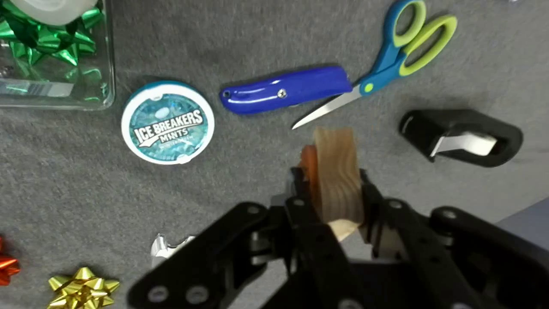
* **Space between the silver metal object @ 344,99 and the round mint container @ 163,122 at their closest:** 92 millimetres
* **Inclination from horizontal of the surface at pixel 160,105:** 1 deg
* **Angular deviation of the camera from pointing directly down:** 39 deg
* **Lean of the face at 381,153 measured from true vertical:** 90 deg
